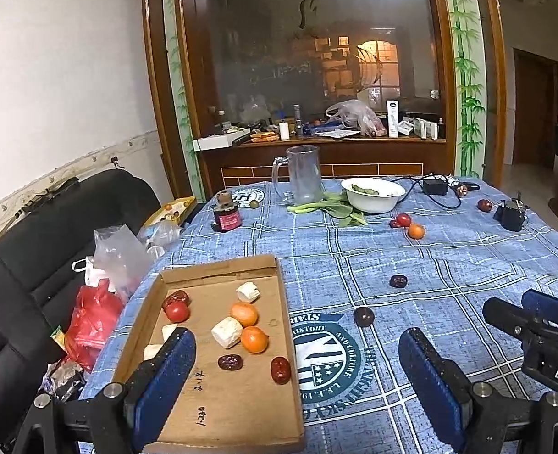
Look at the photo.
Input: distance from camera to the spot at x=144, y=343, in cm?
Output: approx. 33.2 cm
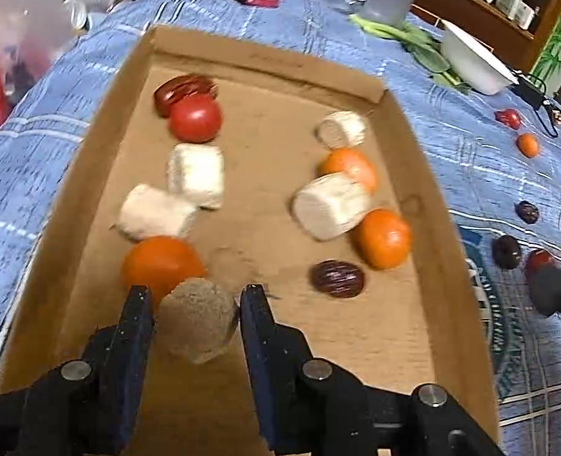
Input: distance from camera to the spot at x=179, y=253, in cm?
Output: approx. 14.5 cm
